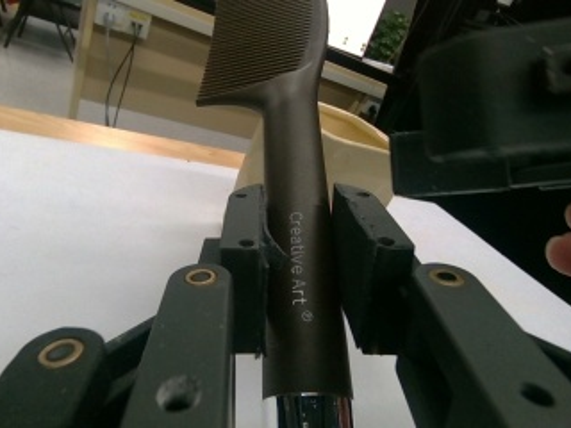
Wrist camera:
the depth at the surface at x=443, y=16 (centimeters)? That's 151.2 centimeters.
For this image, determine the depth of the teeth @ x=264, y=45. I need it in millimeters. Around 144 millimeters.
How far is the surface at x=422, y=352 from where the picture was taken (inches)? Estimated at 2.8 inches.
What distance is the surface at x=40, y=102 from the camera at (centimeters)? It's about 198.5 centimeters away.
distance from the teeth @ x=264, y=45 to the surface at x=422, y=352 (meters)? Close to 0.119 meters.
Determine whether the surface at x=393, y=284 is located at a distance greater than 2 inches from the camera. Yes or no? yes
